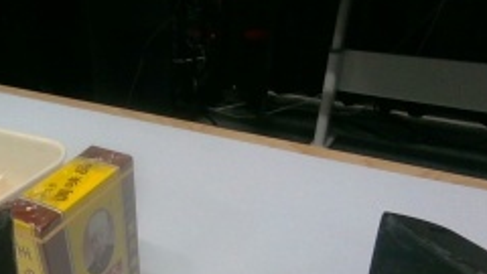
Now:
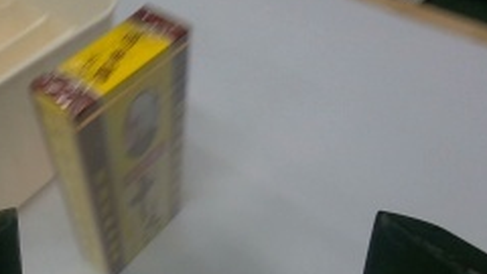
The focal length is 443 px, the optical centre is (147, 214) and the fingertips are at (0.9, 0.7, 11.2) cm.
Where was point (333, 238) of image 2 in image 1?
out of view
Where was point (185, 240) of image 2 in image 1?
out of view
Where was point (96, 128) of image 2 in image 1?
[59, 242]
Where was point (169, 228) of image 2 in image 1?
out of view
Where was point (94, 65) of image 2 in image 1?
[54, 189]
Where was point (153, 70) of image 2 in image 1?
[105, 190]
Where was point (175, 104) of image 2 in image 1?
[127, 223]
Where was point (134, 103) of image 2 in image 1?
[91, 219]
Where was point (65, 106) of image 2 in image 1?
[32, 222]
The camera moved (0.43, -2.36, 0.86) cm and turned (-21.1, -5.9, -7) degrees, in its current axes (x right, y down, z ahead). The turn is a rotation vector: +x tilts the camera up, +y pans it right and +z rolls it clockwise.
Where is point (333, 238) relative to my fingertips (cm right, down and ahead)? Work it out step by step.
In image 1: out of view, so can't triangulate
Depth ≈ 24.8 cm
Right of the camera = (x - centre x) * depth / focal length = (333 - 147) * 24.8 / 443 = 10.4 cm
Down from the camera = (y - centre y) * depth / focal length = (238 - 214) * 24.8 / 443 = 1.3 cm
Offset = (right, down, depth) - fingertips = (10.4, 1.3, 24.8) - (0.9, 0.7, 11.2) = (9.5, 0.6, 13.6) cm
Is that point where the fingertips would close? no
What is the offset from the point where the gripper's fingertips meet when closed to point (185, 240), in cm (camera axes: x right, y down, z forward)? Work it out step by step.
In image 1: out of view, so can't triangulate
Depth ≈ 25.0 cm
Right of the camera = (x - centre x) * depth / focal length = (185 - 147) * 25.0 / 443 = 2.1 cm
Down from the camera = (y - centre y) * depth / focal length = (240 - 214) * 25.0 / 443 = 1.5 cm
Offset = (right, down, depth) - fingertips = (2.1, 1.5, 25.0) - (0.9, 0.7, 11.2) = (1.2, 0.8, 13.8) cm
Is that point where the fingertips would close? no
